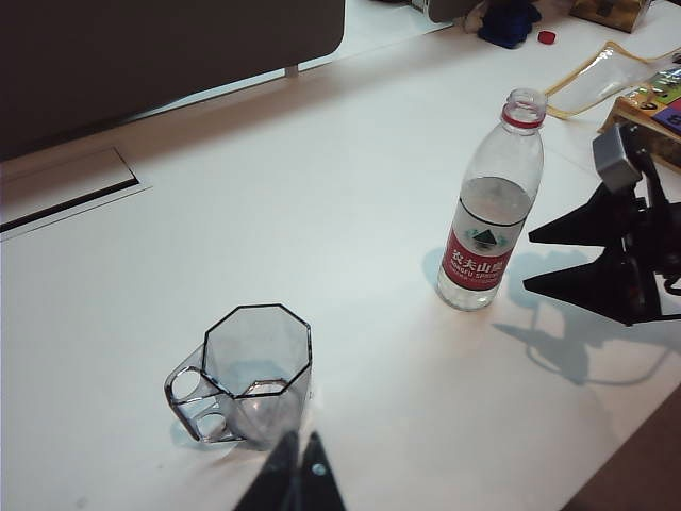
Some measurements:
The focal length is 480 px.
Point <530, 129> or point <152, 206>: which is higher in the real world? point <530, 129>
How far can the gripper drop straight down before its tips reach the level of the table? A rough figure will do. 311 mm
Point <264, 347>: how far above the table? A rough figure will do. 49 mm
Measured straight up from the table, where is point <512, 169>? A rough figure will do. 175 mm
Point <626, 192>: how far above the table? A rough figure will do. 173 mm
